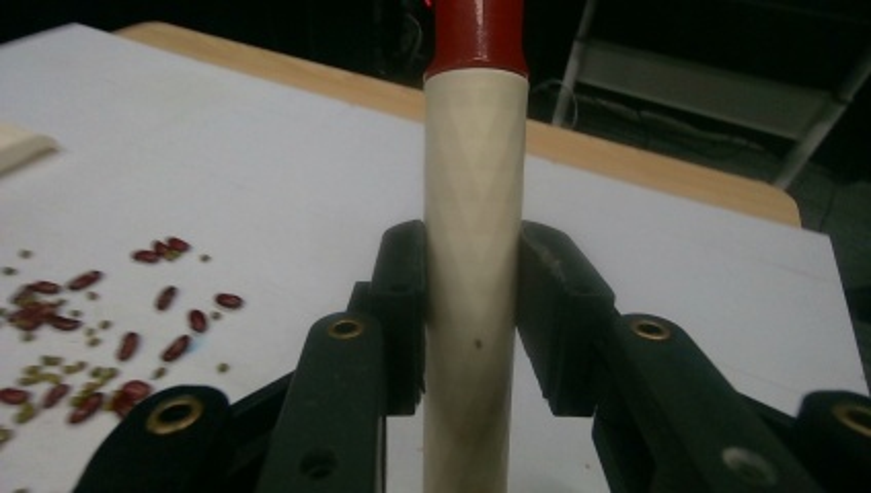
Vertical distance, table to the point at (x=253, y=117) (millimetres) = 0
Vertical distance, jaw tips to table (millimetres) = 123
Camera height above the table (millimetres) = 205
